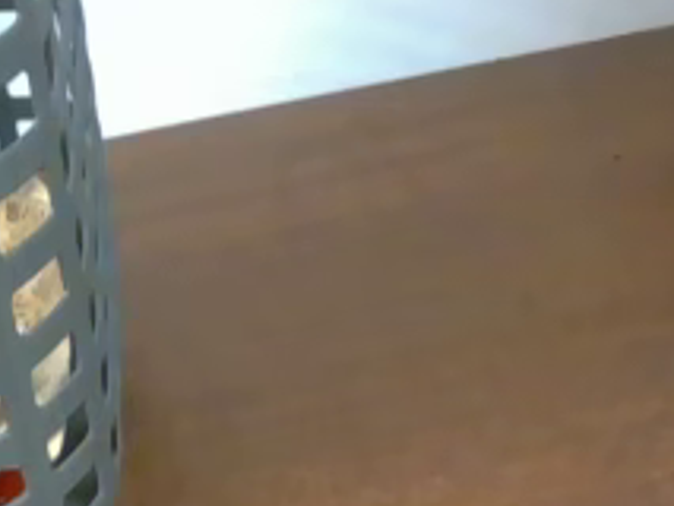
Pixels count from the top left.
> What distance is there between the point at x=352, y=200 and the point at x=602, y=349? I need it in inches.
6.4 in
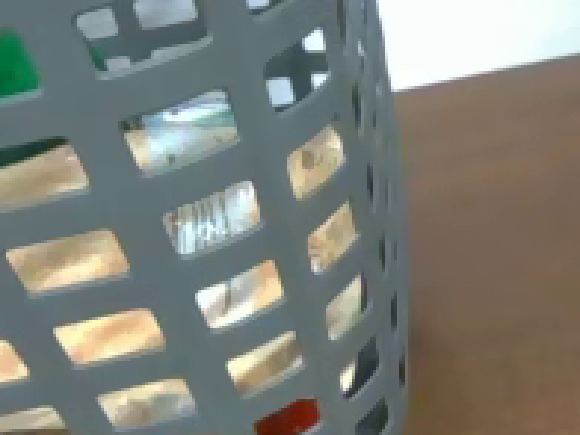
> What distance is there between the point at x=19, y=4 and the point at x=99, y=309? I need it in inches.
2.9 in
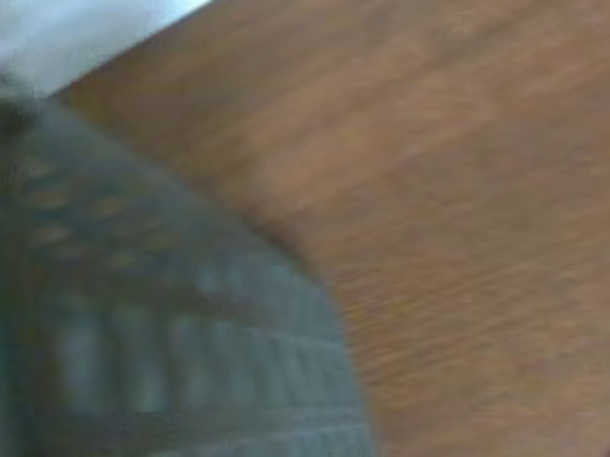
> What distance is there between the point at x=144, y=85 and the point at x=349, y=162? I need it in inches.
5.9 in
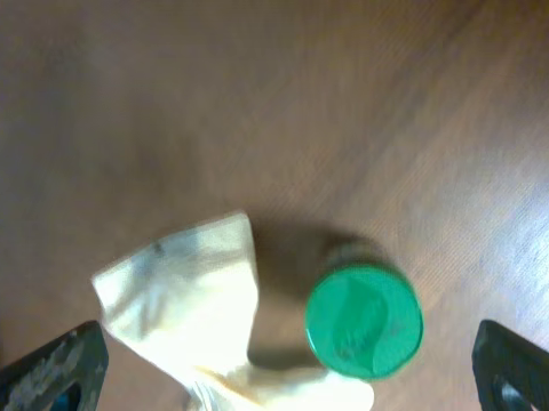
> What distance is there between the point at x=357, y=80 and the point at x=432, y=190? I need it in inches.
3.8 in
